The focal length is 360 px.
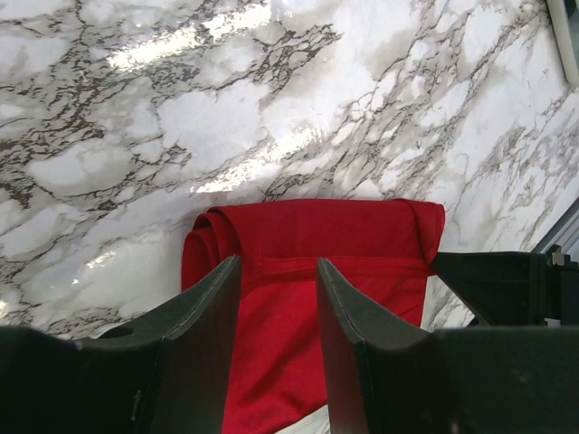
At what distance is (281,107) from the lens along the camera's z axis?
21.0cm

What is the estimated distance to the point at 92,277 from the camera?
0.171m

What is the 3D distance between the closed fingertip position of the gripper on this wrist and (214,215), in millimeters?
60

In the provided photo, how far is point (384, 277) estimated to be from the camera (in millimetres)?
295

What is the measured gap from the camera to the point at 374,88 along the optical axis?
25.1 cm

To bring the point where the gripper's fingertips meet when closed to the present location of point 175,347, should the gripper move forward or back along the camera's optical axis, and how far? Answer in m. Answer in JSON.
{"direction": "back", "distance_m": 0.084}

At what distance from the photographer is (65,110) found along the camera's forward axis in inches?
5.82

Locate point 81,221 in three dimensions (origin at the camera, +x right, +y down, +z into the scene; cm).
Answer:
(-9.7, 0.0, 16.2)

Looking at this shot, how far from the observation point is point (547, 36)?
386 mm

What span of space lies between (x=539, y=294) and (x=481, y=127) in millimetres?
178

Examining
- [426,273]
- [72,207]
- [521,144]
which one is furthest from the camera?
[521,144]

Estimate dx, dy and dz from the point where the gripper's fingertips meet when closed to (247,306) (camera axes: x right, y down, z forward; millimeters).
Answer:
(-22, 36, 81)

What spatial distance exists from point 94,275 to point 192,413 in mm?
122

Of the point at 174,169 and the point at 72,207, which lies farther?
the point at 174,169

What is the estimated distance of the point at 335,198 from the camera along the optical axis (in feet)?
0.838

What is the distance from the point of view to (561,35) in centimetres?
39.1

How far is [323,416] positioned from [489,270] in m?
0.191

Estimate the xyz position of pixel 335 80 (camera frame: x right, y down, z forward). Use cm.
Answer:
(2.8, -9.1, 22.8)

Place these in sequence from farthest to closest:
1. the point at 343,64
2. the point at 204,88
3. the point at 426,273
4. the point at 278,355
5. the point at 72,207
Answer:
the point at 426,273, the point at 278,355, the point at 343,64, the point at 204,88, the point at 72,207

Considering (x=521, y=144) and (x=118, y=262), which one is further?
(x=521, y=144)

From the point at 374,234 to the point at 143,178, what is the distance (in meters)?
0.169

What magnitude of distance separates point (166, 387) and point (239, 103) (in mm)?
162

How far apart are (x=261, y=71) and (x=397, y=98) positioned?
12.0cm

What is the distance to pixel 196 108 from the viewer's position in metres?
0.180

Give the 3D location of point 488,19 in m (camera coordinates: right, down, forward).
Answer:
(0.176, -0.181, 0.313)

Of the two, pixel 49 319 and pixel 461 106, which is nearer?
pixel 49 319

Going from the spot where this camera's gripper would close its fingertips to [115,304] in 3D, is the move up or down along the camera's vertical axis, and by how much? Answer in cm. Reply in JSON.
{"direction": "down", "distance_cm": 2.4}
